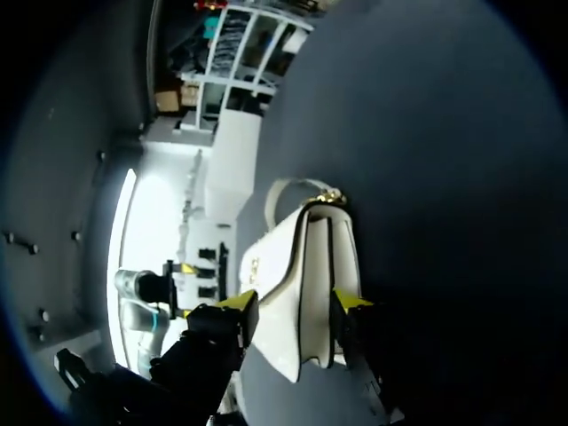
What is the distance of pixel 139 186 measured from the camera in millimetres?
2452

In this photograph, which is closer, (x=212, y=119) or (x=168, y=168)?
(x=168, y=168)

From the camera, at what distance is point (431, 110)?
8.3 centimetres

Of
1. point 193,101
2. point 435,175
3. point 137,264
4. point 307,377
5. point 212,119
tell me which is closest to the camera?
point 435,175

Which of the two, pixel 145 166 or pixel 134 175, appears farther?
pixel 145 166

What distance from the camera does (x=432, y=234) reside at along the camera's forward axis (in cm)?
8.6

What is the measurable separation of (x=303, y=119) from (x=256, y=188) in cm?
27.2

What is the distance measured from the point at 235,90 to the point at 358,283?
384.5 cm

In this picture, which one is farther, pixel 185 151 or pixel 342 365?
pixel 185 151

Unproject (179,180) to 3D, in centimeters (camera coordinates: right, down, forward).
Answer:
(-196.1, -68.5, 278.1)

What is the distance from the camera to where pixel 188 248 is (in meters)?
2.53

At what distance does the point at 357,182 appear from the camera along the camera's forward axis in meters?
0.15

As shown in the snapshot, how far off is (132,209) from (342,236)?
11.454ft

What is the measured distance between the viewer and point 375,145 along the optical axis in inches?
5.25

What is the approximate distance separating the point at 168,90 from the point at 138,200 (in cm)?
190.6

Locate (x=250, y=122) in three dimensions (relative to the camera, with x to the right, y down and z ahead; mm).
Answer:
(-147, -337, 579)

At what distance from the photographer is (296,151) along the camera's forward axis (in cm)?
28.0

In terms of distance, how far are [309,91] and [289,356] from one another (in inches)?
13.74

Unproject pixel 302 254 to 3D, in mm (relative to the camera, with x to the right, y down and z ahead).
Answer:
(6, 23, 127)

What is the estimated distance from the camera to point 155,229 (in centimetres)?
240.0

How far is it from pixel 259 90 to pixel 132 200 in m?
2.73

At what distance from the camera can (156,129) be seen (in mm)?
2660

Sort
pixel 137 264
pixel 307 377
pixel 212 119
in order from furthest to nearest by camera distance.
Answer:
pixel 212 119 > pixel 137 264 > pixel 307 377
